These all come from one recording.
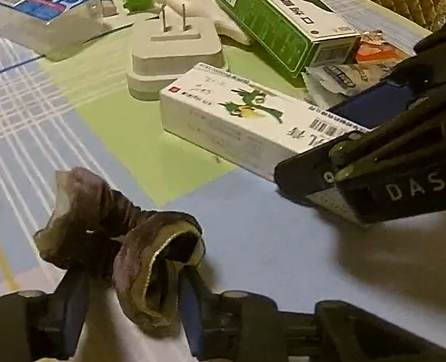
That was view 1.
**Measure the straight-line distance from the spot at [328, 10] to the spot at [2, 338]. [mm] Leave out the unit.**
293

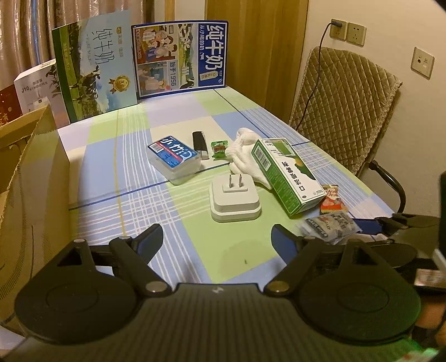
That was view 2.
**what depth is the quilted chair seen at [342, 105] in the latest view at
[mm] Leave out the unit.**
675

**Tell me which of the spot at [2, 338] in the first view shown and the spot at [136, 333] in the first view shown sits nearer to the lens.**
spot at [2, 338] in the first view shown

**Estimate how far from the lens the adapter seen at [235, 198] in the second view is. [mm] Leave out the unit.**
253

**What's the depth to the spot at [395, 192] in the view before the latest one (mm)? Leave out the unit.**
128

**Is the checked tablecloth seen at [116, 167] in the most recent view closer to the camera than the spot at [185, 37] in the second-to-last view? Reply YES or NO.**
NO.

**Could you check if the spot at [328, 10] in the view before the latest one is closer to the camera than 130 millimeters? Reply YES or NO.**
NO.

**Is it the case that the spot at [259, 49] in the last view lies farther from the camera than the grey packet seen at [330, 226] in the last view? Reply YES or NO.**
YES.

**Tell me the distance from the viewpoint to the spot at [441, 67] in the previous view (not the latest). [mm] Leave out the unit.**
189

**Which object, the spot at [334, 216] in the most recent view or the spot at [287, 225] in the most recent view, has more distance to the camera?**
spot at [287, 225] in the most recent view

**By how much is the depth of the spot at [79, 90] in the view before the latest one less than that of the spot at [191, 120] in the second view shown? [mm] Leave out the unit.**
188

